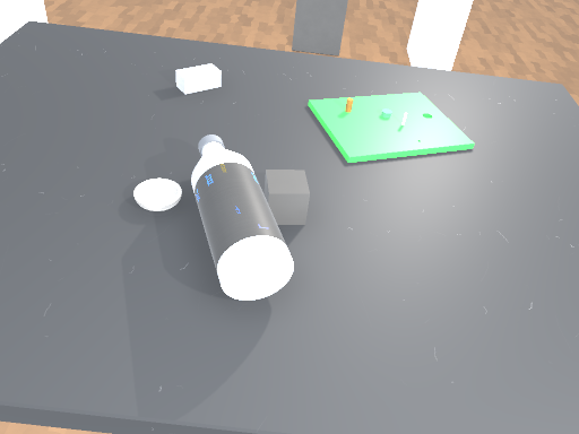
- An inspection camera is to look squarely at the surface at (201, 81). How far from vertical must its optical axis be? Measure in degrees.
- 90 degrees
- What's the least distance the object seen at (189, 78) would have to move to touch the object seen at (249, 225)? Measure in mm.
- 197mm
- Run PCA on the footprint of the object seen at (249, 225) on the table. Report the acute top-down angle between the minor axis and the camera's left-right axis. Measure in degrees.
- 22 degrees
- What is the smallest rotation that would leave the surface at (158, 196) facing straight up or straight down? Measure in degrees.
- 0 degrees
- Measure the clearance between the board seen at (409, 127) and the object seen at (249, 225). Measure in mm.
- 155mm
